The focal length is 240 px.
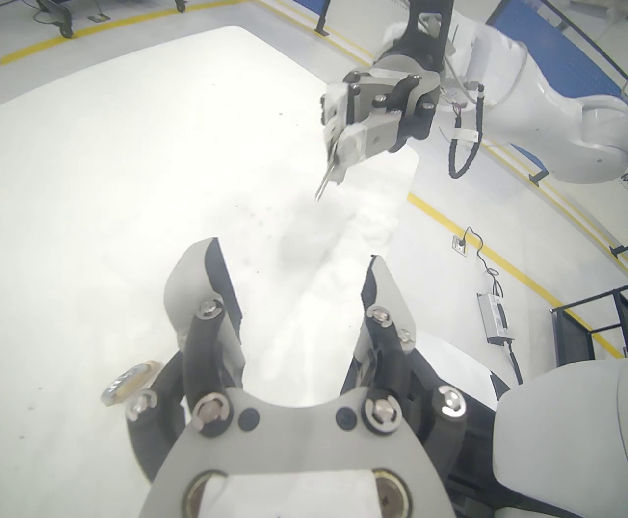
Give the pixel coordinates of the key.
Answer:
[324, 183]

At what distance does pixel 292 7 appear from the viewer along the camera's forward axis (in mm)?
2481

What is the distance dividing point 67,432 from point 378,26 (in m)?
3.465

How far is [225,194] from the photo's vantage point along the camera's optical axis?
33.8 centimetres

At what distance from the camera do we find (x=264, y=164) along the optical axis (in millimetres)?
391

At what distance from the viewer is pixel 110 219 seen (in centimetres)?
26.7

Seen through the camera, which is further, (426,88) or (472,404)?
(472,404)

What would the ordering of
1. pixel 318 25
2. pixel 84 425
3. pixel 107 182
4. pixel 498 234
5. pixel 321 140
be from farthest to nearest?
pixel 318 25, pixel 498 234, pixel 321 140, pixel 107 182, pixel 84 425

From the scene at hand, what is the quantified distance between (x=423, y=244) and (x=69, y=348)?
1.577 m

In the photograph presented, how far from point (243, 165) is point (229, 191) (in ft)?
0.202

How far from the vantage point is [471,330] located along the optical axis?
1.262 meters

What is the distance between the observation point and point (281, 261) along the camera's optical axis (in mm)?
325

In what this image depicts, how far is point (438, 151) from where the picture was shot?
209.6 cm

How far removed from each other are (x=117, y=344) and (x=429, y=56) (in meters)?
0.390

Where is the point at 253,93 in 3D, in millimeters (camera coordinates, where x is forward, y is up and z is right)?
(468, 338, -105)

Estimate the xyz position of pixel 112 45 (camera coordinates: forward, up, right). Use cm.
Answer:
(137.4, 140.1, -126.3)

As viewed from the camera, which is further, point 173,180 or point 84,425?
point 173,180

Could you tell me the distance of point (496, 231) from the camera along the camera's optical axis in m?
1.796
